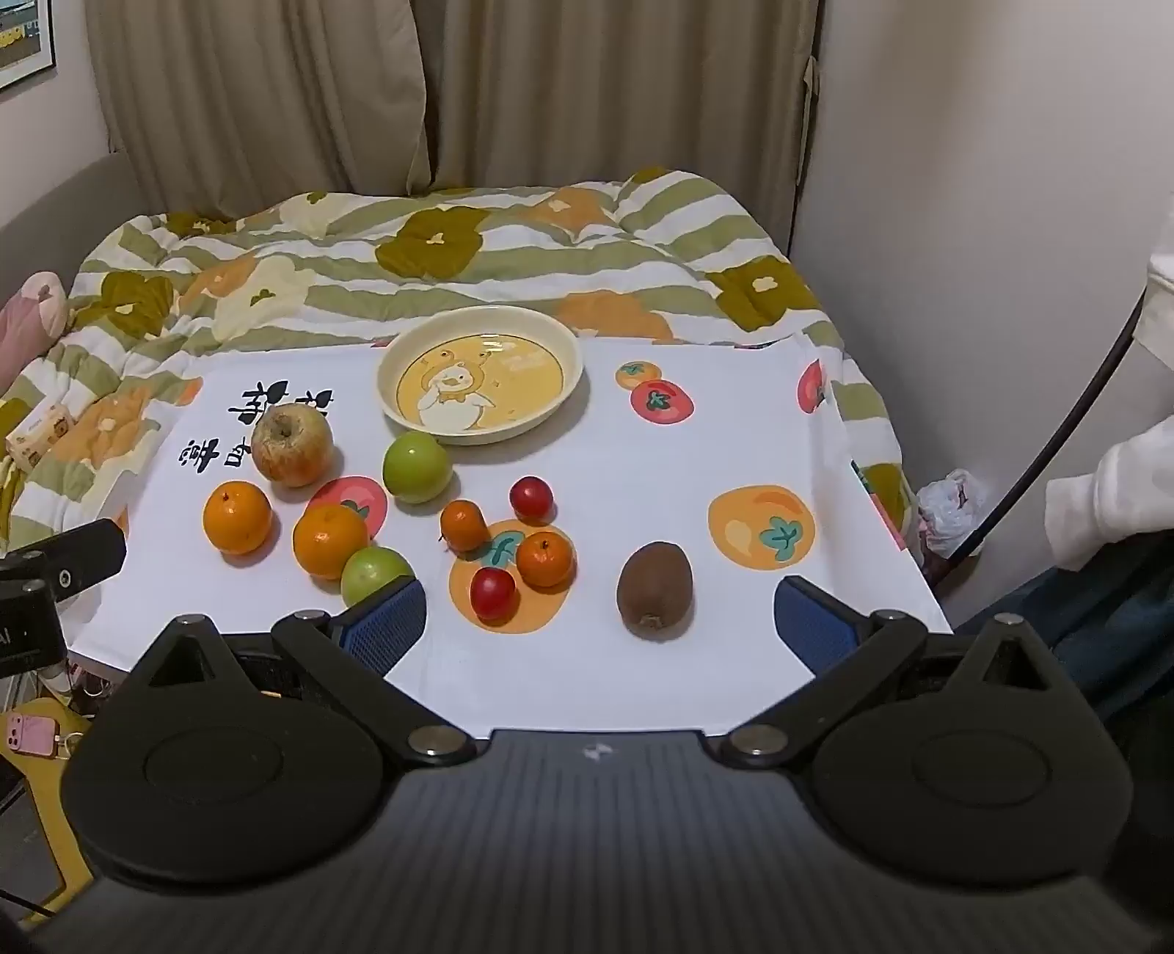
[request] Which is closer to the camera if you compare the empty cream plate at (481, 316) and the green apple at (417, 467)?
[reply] the green apple
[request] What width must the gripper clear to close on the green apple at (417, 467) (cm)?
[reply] approx. 5.4 cm
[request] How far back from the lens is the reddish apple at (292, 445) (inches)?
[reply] approx. 15.3 in
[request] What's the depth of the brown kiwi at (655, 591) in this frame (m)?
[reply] approx. 0.336 m
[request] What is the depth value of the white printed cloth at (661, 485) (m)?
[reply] approx. 0.443 m
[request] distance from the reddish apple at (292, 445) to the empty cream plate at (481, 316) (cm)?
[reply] approx. 25.2 cm
